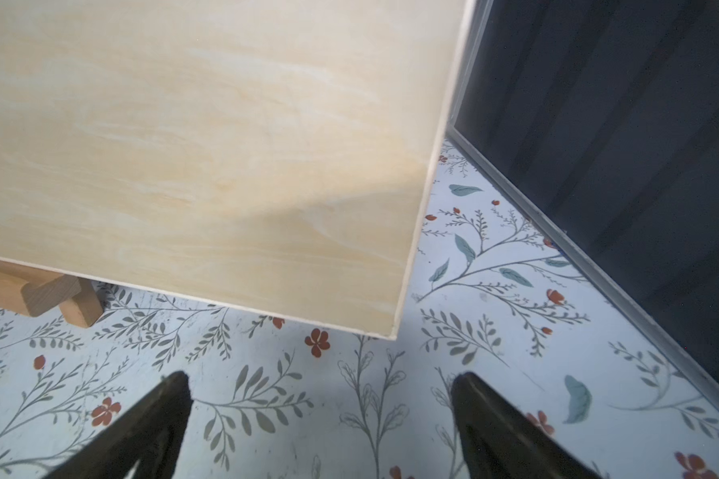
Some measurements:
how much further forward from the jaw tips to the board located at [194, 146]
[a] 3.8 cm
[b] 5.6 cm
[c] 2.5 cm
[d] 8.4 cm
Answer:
b
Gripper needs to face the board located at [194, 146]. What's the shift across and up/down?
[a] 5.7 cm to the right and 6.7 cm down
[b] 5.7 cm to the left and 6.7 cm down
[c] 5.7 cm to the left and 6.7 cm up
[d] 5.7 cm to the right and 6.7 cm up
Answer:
c
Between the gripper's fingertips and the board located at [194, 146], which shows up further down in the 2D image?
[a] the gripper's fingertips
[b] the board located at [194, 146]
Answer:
a
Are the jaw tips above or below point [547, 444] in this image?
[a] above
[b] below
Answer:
a
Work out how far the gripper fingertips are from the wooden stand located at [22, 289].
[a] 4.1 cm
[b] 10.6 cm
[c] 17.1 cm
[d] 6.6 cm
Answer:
c
